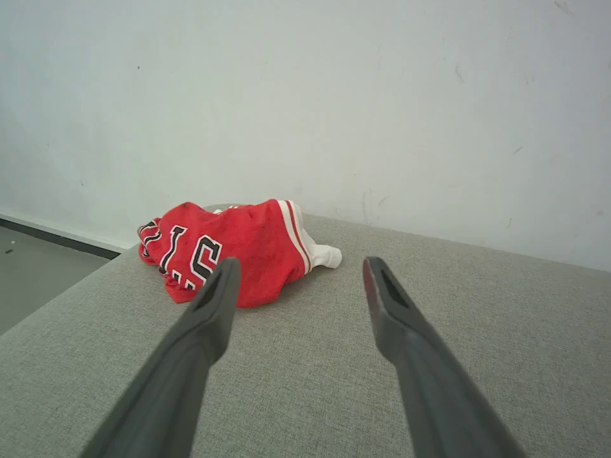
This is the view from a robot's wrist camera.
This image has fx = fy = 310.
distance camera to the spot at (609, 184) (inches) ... 18.5
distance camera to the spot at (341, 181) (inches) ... 25.2
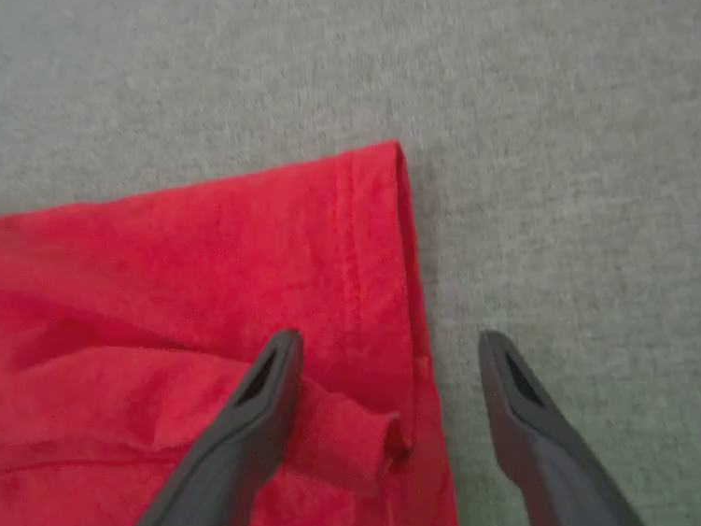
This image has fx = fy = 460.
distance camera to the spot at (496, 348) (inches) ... 3.6
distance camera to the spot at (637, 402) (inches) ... 3.9
